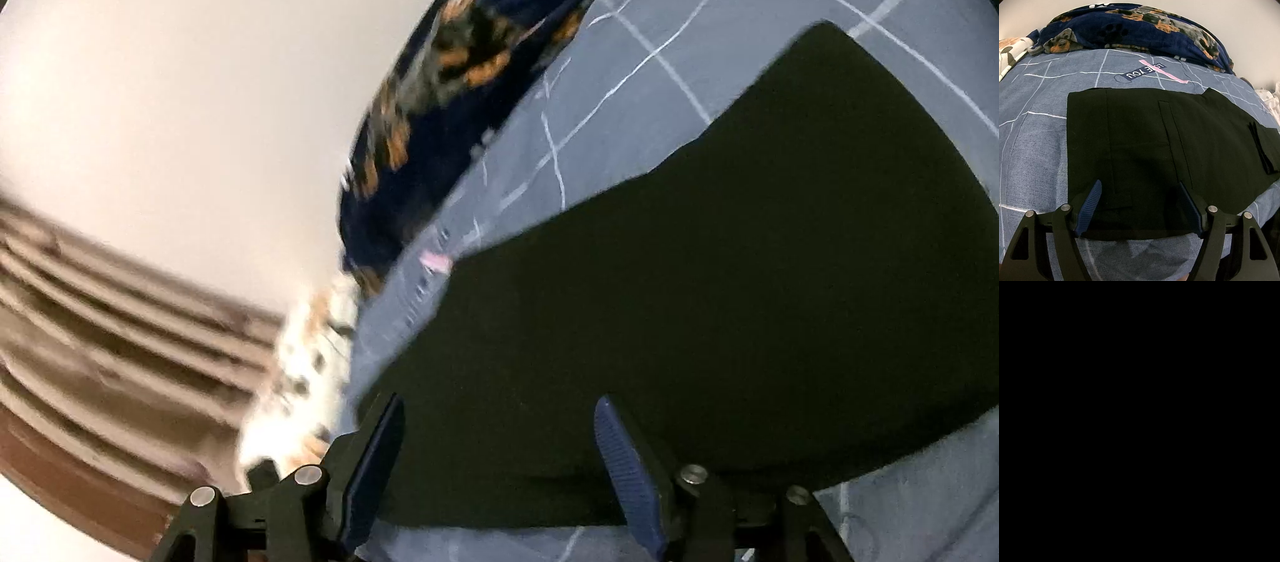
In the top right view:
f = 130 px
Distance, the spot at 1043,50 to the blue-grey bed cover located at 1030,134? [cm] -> Best guess: 36.2 cm.
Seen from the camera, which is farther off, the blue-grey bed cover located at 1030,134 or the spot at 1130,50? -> The spot at 1130,50 lies farther out.
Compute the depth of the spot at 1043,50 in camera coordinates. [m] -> Around 0.266 m.
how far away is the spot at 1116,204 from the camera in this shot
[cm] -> 10.5 cm, roughly.
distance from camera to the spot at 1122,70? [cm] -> Roughly 25.8 cm.
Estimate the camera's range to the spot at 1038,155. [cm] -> It's roughly 11.4 cm from the lens.
